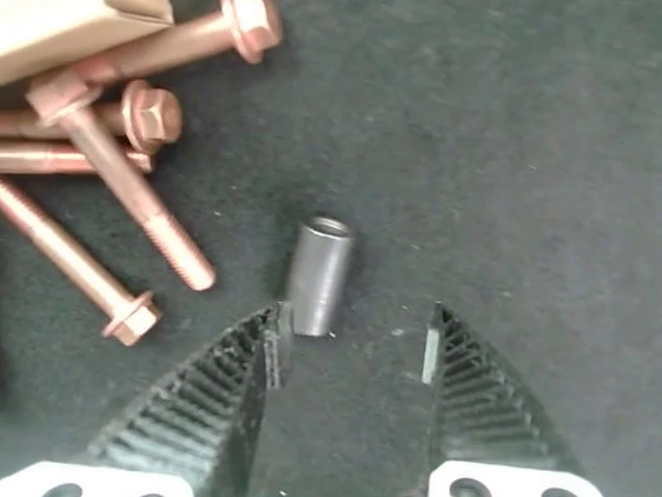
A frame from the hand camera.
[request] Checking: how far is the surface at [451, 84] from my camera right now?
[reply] 6.2 in
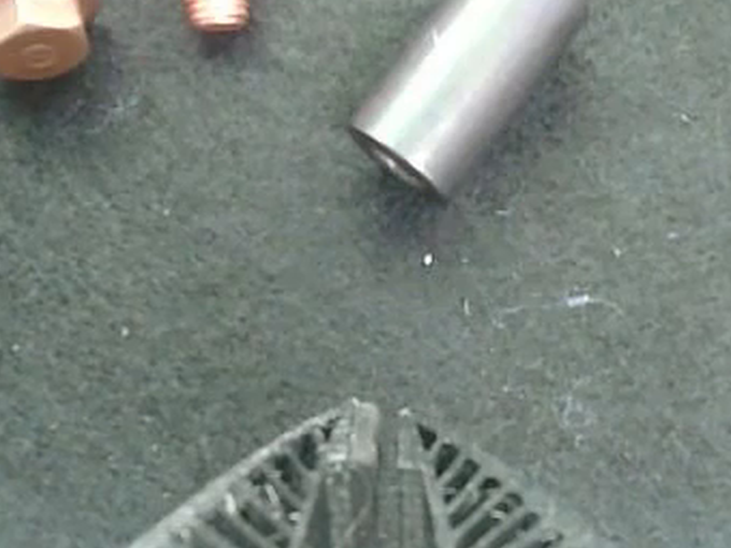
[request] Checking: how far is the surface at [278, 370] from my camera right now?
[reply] 5.7 in
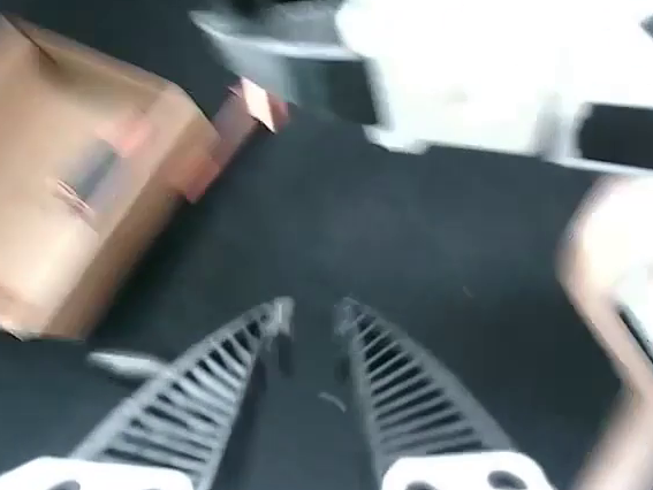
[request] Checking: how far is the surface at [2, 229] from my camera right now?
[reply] 13.4 in
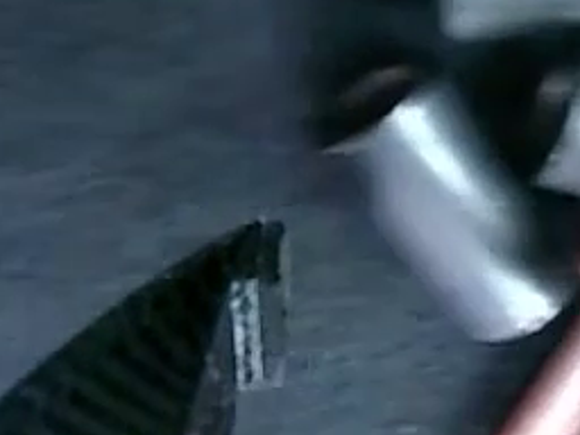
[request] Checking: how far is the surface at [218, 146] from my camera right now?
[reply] 5.6 in
